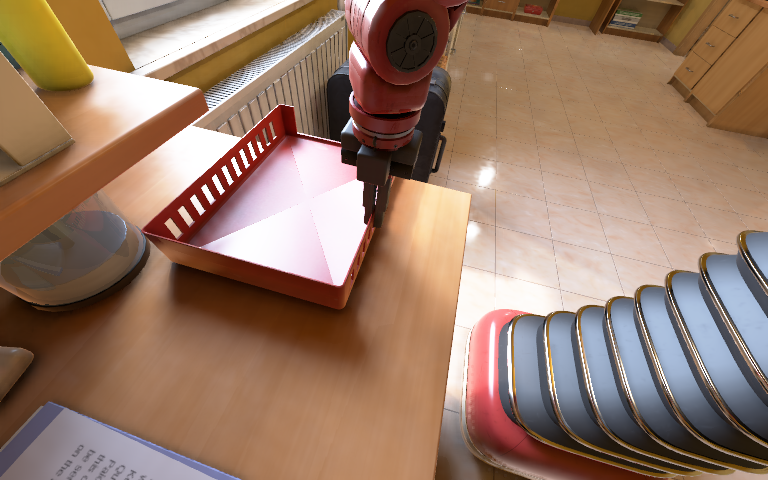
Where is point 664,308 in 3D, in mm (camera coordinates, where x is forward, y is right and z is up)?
(621, 604, -148)

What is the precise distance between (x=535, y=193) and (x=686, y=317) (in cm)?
132.4

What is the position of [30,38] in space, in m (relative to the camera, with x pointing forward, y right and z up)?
(0.207, -0.255, 0.145)

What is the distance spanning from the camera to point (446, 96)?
1.100 m

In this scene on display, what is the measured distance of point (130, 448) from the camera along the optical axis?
10.26 inches

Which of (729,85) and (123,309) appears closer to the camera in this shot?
(123,309)

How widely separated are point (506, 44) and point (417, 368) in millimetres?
4400

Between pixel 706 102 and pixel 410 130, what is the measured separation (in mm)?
3873

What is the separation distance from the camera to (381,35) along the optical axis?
196 millimetres

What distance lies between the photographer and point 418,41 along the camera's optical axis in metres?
0.203

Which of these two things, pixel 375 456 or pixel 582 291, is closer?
pixel 375 456

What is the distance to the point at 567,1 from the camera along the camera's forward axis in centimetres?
433.3

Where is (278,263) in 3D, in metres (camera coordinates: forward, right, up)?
(0.398, -0.146, -0.032)

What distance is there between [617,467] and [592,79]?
11.971 feet

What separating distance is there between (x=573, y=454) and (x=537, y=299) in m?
0.656

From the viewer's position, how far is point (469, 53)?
3256 millimetres

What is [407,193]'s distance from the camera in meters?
0.519

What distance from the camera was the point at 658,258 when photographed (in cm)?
150.5

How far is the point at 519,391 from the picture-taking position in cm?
77.5

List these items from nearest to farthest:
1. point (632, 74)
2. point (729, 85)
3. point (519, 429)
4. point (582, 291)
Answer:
1. point (519, 429)
2. point (582, 291)
3. point (729, 85)
4. point (632, 74)

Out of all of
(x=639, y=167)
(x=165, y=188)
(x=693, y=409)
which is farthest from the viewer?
(x=639, y=167)

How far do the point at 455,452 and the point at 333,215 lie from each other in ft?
2.923

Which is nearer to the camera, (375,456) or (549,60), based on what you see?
(375,456)
